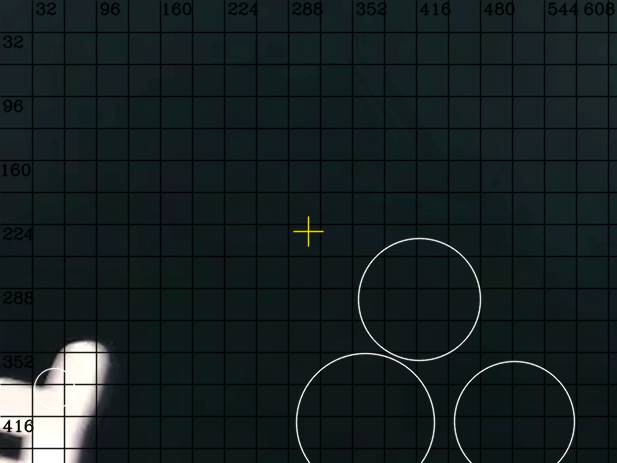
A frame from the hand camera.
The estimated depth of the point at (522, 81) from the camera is 320 mm.
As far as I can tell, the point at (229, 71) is 344 mm from the camera.
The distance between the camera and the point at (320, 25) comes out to 343 mm.
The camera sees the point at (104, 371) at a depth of 313 mm.
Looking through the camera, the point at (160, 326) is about 315 mm away.
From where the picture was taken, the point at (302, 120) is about 331 mm away.
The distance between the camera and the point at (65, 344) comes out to 319 mm.
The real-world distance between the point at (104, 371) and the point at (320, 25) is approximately 112 mm.
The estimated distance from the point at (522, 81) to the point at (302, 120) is 59 mm.
